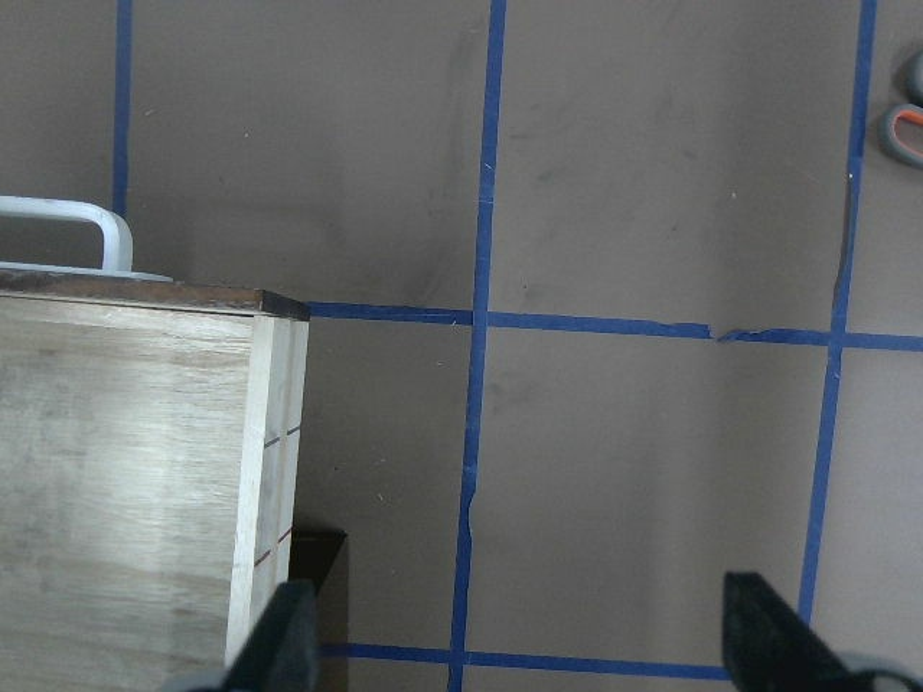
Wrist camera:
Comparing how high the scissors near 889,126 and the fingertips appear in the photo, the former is higher.
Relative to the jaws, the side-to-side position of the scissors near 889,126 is 255 millimetres right.
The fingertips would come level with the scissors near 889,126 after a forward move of 283 millimetres.
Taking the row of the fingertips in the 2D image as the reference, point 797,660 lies below it.
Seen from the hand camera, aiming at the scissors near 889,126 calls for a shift up.
